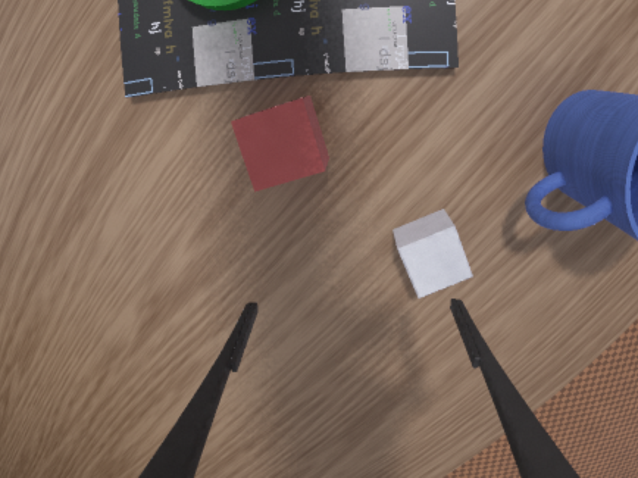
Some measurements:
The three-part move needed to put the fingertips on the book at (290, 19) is 38mm left, 114mm up and 135mm forward.
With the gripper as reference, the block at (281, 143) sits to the left.
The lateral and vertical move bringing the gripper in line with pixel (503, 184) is 103mm right and 8mm up.
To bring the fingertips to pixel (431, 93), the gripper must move 50mm right, 68mm up and 144mm forward.
